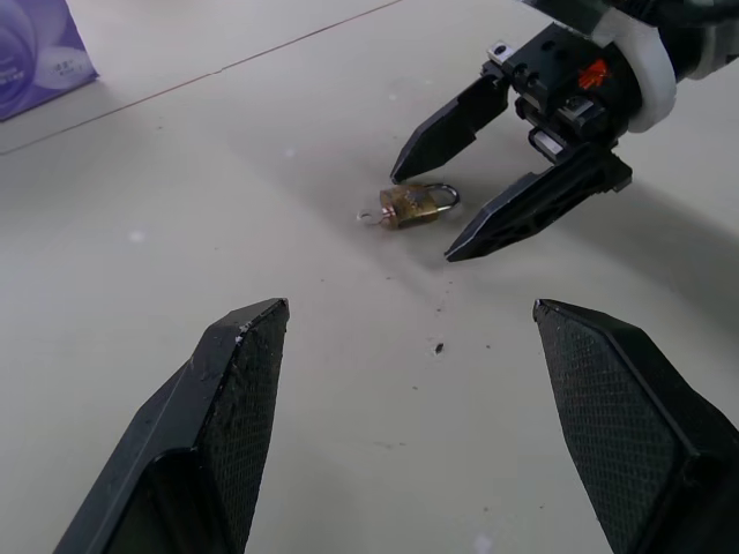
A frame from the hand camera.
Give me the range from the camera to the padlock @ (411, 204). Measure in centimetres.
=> It's 22.7 centimetres away.
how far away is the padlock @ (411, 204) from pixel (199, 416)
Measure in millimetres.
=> Approximately 180 millimetres.
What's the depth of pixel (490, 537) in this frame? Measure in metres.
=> About 0.127 metres from the camera.
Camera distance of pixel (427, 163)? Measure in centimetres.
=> It's 23.8 centimetres away.
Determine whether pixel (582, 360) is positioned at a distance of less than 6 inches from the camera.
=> Yes.
